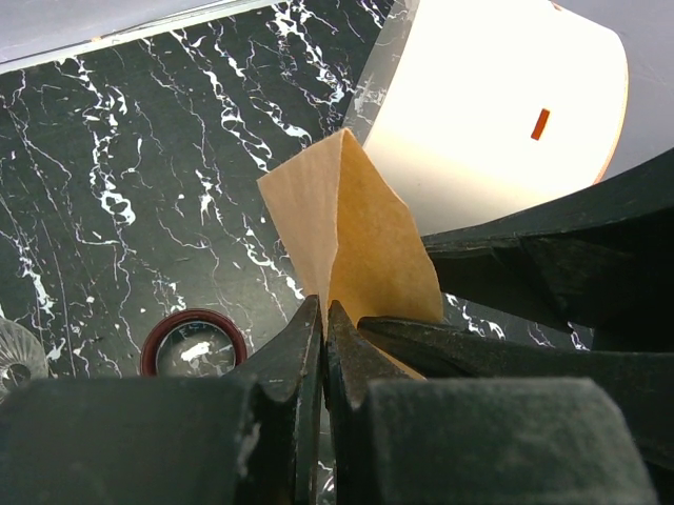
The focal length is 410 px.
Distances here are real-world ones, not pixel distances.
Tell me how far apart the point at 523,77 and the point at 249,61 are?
346mm

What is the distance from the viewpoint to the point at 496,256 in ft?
0.420

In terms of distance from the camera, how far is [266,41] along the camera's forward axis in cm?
52.3

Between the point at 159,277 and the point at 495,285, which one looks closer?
the point at 495,285

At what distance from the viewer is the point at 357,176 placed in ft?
0.368

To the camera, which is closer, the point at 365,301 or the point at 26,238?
the point at 365,301

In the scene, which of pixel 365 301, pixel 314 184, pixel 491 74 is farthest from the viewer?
pixel 491 74

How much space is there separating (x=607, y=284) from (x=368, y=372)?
3.35 inches

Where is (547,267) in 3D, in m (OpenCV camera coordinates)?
(0.066, 0.004, 0.124)

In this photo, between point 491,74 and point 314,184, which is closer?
point 314,184

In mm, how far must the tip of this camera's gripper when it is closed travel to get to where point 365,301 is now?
17

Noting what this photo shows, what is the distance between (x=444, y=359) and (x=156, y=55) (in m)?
0.503

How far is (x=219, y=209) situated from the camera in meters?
0.453

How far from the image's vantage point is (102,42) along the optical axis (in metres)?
0.461

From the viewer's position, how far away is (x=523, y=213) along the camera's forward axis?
0.125 metres

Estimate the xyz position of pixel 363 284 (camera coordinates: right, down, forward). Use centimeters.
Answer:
(1.1, 1.0, 13.6)

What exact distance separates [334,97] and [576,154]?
323 millimetres

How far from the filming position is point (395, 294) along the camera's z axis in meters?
0.137

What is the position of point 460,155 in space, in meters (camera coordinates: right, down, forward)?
(0.092, -0.070, 0.290)

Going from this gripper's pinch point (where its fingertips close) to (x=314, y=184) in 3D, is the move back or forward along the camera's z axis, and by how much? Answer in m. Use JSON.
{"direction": "back", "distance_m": 0.030}

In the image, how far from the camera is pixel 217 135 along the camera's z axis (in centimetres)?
47.3

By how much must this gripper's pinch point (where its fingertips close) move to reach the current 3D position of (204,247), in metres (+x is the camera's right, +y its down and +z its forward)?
(-0.130, -0.027, 0.289)

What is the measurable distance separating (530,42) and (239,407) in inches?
13.16

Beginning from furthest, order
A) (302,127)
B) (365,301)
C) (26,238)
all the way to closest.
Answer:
(302,127)
(26,238)
(365,301)

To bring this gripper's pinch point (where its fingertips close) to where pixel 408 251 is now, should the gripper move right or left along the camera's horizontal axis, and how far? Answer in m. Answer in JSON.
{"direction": "right", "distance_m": 0.026}

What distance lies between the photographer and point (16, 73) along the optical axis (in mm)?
427
